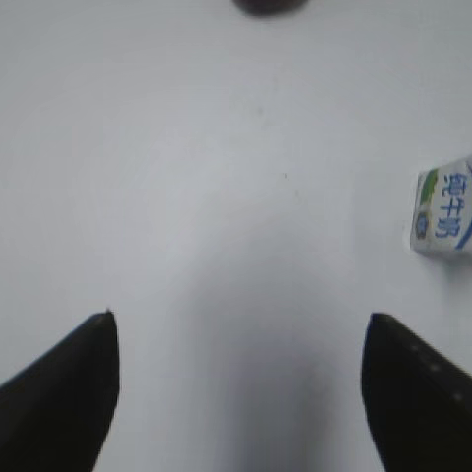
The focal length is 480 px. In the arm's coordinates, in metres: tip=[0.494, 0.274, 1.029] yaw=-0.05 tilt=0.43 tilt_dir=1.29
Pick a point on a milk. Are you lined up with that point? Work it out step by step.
Milk: at (466, 212)
Spot straight below the gripper: (199, 284)
Offset right in the image ≈ 0.167 m
Offset up in the image ≈ 0.052 m
Image right, in the arm's axes = (cos(yaw), sin(yaw)) = (cos(-0.05), sin(-0.05)) = (0.999, -0.050)
Image up, in the arm's axes = (-sin(yaw), cos(yaw)) = (0.050, 0.999)
Move = offset right × image right + offset up × image up = 0.167 × (0.999, -0.050) + 0.052 × (0.050, 0.999) = (0.169, 0.044) m
Target = tip + move = (0.494, 0.274) + (0.169, 0.044) = (0.663, 0.318) m
Length of the move = √(0.169² + 0.044²) = 0.175 m
Lined up (within 0.02 m)? 0.175 ≥ 0.02, so no
